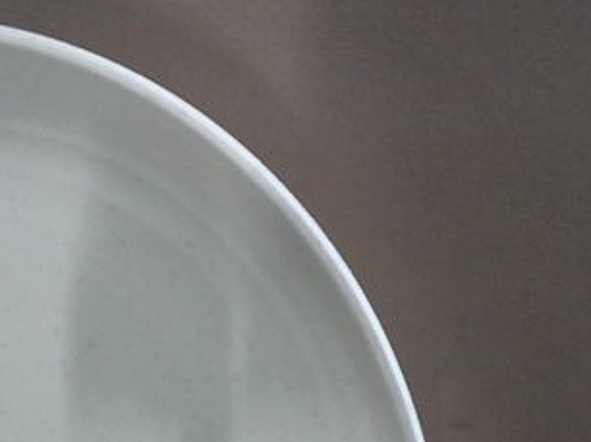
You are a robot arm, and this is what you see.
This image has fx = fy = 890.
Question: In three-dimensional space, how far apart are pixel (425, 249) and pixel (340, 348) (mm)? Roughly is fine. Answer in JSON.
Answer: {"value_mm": 28}

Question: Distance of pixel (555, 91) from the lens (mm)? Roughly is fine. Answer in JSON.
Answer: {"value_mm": 177}

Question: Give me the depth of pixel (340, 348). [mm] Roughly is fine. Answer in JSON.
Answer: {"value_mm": 173}

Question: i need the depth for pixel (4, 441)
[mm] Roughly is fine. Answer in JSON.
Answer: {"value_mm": 196}

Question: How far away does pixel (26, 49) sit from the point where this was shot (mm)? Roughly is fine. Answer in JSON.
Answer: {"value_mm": 173}

